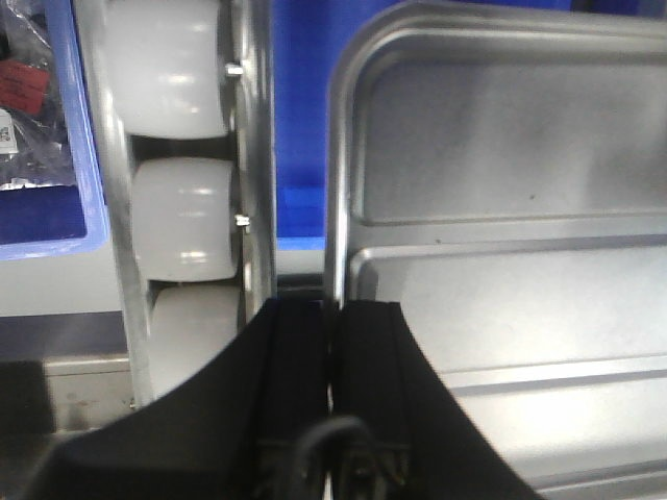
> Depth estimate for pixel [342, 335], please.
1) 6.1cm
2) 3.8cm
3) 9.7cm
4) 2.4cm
3
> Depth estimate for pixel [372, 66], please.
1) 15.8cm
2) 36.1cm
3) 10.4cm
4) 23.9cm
3
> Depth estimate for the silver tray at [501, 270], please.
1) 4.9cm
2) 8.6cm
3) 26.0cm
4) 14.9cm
4
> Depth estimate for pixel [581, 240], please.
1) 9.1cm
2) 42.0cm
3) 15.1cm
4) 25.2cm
3
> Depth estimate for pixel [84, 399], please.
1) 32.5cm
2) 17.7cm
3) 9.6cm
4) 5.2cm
2
